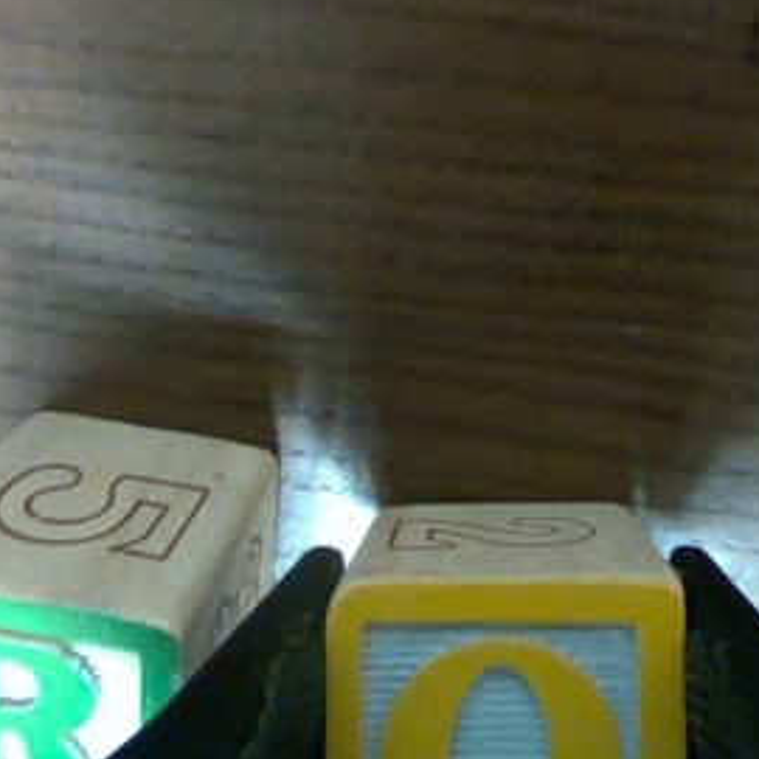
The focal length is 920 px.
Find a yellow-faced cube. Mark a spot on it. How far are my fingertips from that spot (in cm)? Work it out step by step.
Where the fingertips would meet: pixel (481, 605), depth ≈ 9.5 cm
Yellow-faced cube: pixel (504, 617), depth ≈ 7.5 cm
Forward = object depth - fingertip depth = 7.5 - 9.5 = -2.0 cm
Right of the fingertips ≈ 0.2 cm
Down from the fingertips ≈ -0.6 cm
Straight-line distance = √(forward² + right² + down²) = √((-2.0)² + 0.2² + (-0.6)²) = 2.1 cm
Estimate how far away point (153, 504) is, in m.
0.091
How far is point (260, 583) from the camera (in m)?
0.102
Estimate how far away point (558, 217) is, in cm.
9.3
